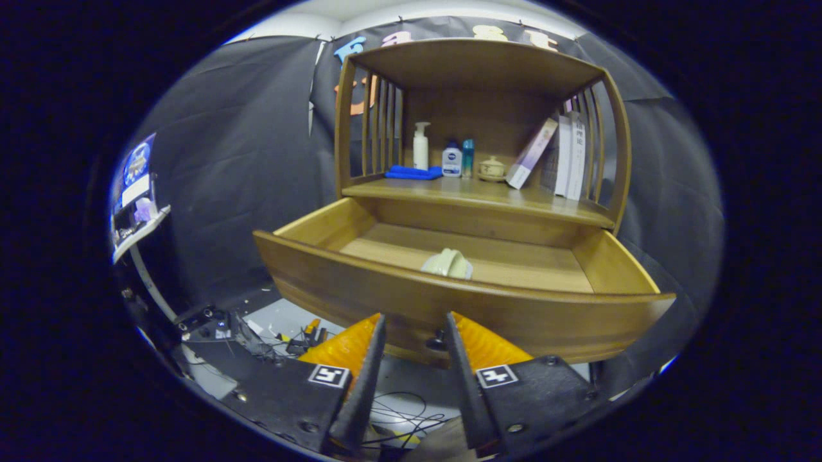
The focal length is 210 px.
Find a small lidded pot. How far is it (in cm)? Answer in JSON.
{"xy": [492, 169], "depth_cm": 53.2}
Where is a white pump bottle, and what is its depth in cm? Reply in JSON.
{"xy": [422, 146], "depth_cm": 56.4}
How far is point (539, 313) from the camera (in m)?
0.11
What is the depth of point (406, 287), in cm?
13.7
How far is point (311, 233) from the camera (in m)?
0.31
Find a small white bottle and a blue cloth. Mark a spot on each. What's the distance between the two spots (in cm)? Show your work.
Small white bottle: pixel (452, 160), depth ≈ 59.3 cm
Blue cloth: pixel (413, 171), depth ≈ 54.4 cm
Offset across the image ≈ 13.3 cm
Depth offset = 59.3 − 54.4 = 4.9 cm
Straight-line distance = √(offset across the image² + depth offset²) = √(13.3² + 4.9²) = 14.2 cm
